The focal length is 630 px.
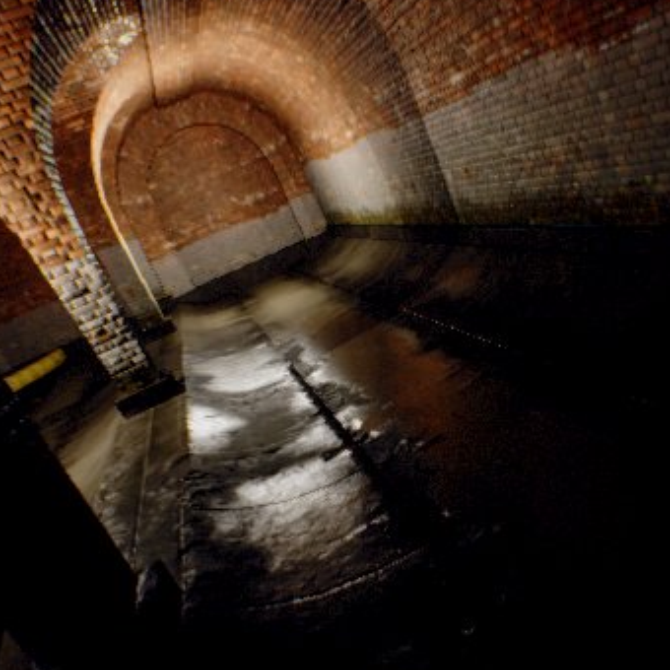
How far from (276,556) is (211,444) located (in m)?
2.24

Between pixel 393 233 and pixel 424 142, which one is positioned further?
pixel 393 233

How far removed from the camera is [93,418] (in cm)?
999

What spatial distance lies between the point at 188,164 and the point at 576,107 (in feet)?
43.2

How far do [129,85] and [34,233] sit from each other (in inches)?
250

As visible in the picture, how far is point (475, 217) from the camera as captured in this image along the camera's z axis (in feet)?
28.3

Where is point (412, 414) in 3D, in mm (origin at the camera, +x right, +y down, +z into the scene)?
(708, 726, 5559)

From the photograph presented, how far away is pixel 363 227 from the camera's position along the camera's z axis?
14.0 m

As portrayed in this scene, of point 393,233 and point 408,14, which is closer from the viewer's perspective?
point 408,14

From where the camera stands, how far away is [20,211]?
23.5 ft

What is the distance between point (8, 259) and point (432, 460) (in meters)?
15.2

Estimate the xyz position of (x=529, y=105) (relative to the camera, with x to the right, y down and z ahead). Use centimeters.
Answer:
(196, -228, 627)

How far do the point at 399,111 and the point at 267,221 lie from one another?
348 inches

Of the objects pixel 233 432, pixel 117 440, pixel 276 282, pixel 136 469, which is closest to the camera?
pixel 136 469

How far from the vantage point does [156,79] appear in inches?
515

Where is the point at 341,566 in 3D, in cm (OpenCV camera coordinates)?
(5, 135, 360)

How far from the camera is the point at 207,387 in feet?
26.6

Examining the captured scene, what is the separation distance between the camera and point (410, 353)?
23.4ft

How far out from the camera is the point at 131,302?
489 inches

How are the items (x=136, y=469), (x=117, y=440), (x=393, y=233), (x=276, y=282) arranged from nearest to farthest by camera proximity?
(x=136, y=469) → (x=117, y=440) → (x=393, y=233) → (x=276, y=282)

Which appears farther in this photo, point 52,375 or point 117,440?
point 52,375

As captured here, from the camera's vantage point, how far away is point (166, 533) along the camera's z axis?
4.33 meters

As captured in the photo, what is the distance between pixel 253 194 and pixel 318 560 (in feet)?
49.0
